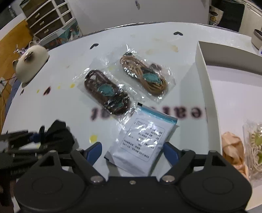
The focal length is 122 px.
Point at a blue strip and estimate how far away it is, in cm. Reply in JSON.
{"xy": [158, 114], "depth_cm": 17.9}
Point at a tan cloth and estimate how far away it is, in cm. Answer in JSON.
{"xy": [234, 151], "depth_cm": 10.2}
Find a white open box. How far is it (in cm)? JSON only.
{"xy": [203, 78], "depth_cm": 17.2}
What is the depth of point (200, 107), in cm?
17.7
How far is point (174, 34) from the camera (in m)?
0.28
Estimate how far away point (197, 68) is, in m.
0.21
